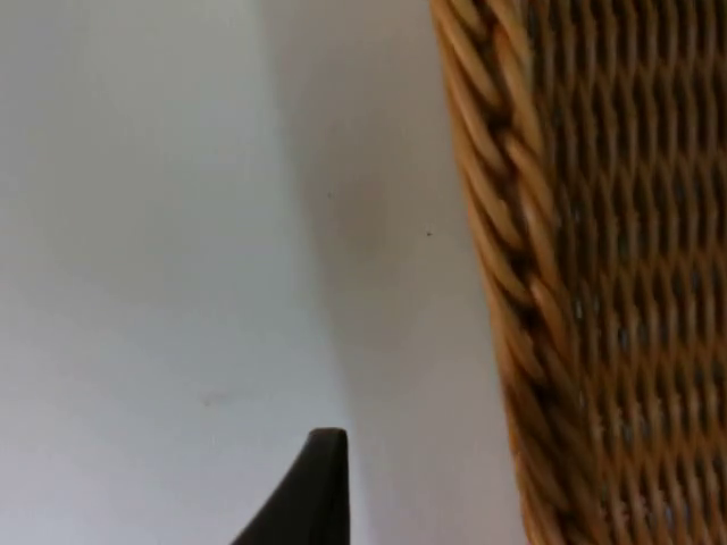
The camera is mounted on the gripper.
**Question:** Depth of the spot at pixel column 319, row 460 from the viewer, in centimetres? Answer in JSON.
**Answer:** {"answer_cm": 13.3}

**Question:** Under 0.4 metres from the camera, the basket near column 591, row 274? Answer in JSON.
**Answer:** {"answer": true}

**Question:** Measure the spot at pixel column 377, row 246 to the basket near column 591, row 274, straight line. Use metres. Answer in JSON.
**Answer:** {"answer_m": 0.059}

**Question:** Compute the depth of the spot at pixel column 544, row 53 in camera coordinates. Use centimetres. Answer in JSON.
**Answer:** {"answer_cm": 18.2}

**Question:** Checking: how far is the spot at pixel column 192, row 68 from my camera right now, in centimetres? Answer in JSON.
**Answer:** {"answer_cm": 18.0}

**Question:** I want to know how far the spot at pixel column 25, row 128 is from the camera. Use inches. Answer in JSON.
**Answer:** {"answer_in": 6.9}

